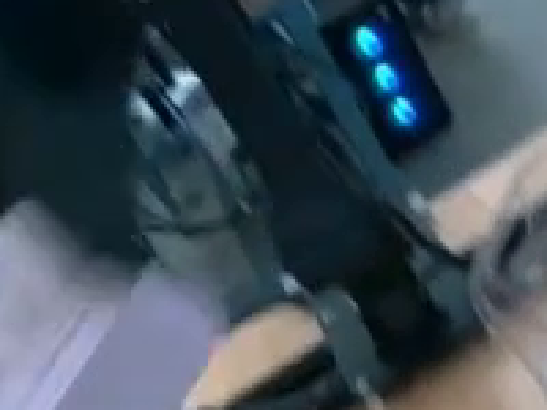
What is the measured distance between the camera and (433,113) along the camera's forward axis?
2.620 m

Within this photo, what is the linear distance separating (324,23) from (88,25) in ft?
7.649

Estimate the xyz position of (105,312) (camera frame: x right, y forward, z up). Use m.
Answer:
(-0.027, 0.159, -0.019)

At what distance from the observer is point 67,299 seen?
6.28 inches

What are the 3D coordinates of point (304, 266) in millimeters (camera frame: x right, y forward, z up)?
(25, 654, -45)

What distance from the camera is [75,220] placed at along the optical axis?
0.162 metres

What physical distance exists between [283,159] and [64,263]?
45.9 cm

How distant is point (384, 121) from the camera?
8.538 feet

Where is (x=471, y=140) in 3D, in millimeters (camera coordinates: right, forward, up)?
(581, 2575, 191)

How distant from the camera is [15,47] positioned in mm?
168

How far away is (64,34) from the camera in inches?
6.68

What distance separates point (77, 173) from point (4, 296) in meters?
0.024

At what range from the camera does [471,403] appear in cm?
61.5

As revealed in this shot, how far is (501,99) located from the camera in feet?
8.739

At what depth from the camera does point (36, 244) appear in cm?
16.2
